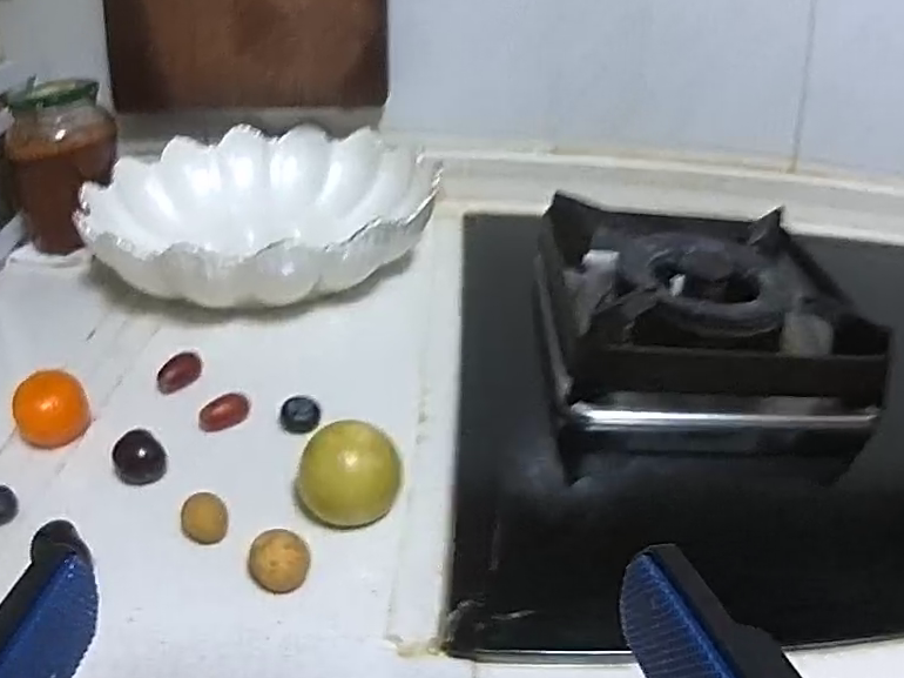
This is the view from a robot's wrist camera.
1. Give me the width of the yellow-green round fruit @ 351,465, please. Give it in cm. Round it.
5 centimetres, roughly.
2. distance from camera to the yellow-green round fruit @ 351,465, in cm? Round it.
31 centimetres.
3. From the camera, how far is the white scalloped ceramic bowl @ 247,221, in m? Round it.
Its depth is about 0.63 metres.
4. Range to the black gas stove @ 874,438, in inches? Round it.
About 14 inches from the camera.
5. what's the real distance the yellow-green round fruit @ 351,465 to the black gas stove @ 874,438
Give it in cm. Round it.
Somewhere around 31 centimetres.
